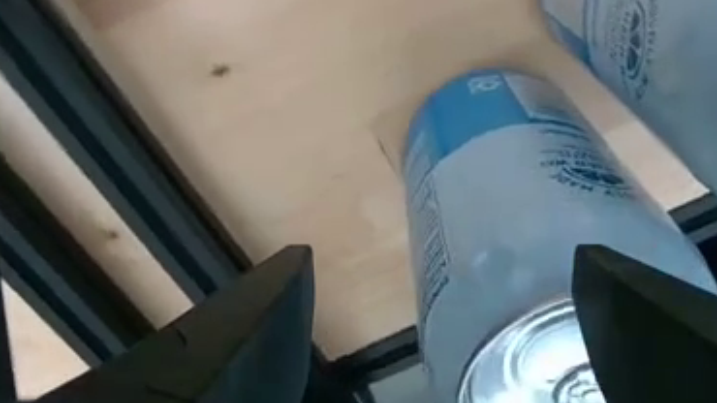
claw alignment to the silver can at x=524, y=334 - right by 0.017 m, down by 0.017 m
forward fingertip travel left to the silver can at x=524, y=334 - 0.008 m
